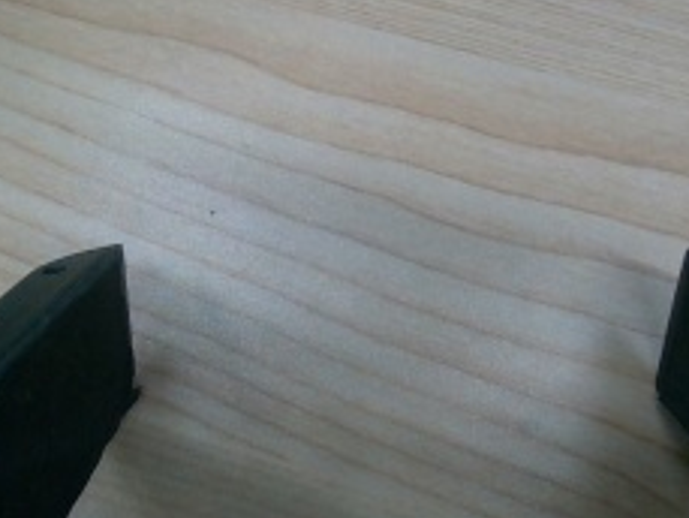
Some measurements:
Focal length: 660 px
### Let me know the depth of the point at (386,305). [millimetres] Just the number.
106

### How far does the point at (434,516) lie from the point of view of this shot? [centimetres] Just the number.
9.2

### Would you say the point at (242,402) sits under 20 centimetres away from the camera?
yep

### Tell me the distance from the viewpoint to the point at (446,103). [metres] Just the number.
0.126

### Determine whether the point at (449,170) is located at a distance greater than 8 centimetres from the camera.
yep

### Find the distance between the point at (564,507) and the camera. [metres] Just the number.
0.092

